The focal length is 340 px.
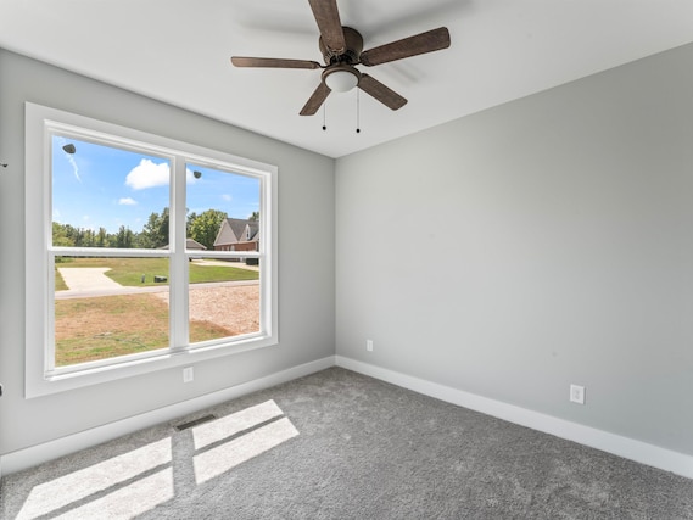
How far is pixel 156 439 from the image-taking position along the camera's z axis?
2.50 metres

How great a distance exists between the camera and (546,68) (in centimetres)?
229

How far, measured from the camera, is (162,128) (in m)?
2.80

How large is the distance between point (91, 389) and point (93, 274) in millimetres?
814

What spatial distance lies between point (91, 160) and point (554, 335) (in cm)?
367

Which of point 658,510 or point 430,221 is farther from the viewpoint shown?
point 430,221

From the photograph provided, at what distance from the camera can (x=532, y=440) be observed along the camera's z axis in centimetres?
246

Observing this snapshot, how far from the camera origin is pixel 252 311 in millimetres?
3540

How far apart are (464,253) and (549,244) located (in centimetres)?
69

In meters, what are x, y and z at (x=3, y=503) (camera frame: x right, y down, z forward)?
(-1.84, 1.31, 1.85)

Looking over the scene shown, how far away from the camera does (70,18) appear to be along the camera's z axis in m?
1.89

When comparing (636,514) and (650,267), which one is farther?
(650,267)

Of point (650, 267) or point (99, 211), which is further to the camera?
point (99, 211)

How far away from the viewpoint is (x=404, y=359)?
3505mm

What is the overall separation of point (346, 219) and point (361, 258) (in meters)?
0.52

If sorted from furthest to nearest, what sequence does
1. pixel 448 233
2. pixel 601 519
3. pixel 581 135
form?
pixel 448 233, pixel 581 135, pixel 601 519

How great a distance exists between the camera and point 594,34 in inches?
76.9

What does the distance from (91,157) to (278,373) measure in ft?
8.17

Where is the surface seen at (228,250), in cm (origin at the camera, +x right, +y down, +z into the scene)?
(-115, -9, 336)

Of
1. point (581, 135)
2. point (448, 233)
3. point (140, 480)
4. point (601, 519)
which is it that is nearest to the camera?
point (601, 519)

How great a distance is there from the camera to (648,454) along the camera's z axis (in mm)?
2145

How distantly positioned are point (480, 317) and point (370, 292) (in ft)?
4.11

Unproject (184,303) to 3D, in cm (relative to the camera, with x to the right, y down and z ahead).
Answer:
(-141, 38, 299)
